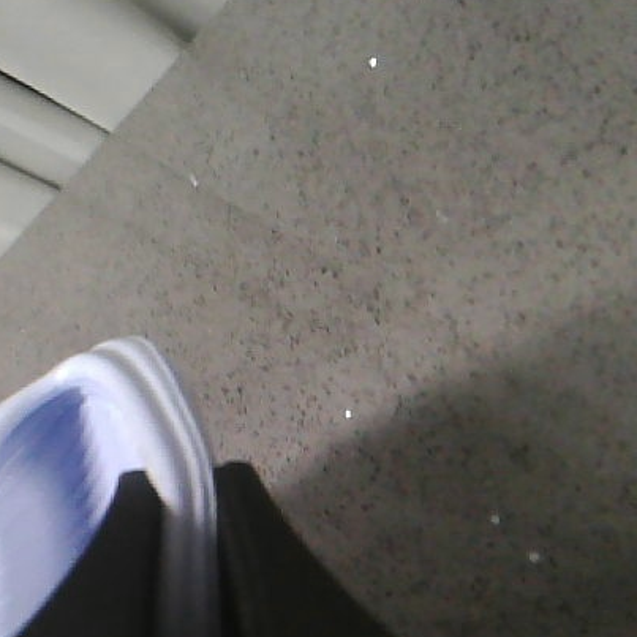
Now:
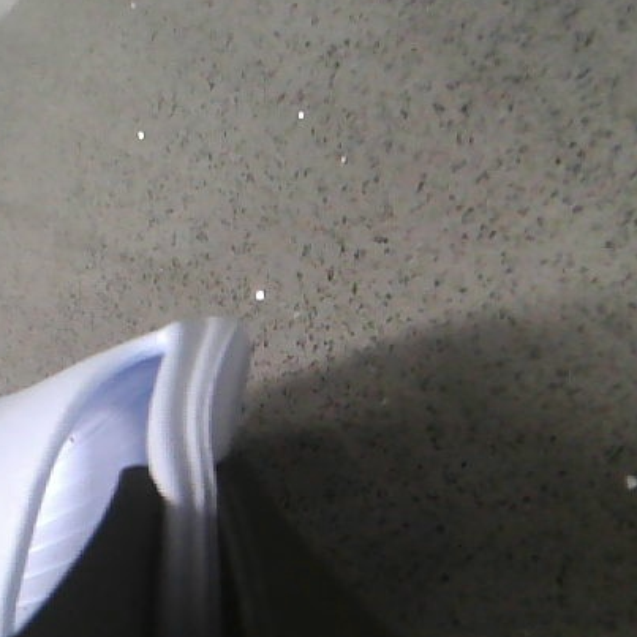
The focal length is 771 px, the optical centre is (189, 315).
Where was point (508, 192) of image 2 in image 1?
[269, 439]
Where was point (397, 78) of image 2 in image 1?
[199, 369]
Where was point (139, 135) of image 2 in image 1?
hidden
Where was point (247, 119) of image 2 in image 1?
hidden
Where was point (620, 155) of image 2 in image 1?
[322, 408]
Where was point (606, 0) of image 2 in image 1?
[302, 312]
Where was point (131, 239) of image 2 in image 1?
hidden
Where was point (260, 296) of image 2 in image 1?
hidden
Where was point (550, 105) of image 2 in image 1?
[284, 379]
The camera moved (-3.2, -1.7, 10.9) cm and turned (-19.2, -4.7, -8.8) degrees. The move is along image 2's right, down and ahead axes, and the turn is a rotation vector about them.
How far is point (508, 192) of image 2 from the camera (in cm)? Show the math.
Match in image 1: (269, 439)
Lens distortion: small
Corrected for the turn = (269, 439) rotated by (19.2, 4.7, 8.8) degrees = (334, 195)
Shift in x = 334 - 508 = -174 px
Pixels from centre = 334 - 189 = 145 px
Depth = (focal length × move right - pixels from centre × move ahead) / shift = (771 × (-3.2) - 145 × 10.9) / (-174) = (-2467.2 - 1580.5) / (-174) = -4047.7 / (-174) = 23.3 cm
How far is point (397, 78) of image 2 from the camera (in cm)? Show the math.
Match in image 1: (199, 369)
Lens distortion: small
Corrected for the turn = (199, 369) rotated by (19.2, 4.7, 8.8) degrees = (276, 112)
Shift in x = 276 - 397 = -121 px
Pixels from centre = 276 - 189 = 87 px
Depth = (focal length × move right - pixels from centre × move ahead) / shift = (771 × (-3.2) - 87 × 10.9) / (-121) = (-2467.2 - 948.3) / (-121) = -3415.5 / (-121) = 28.2 cm
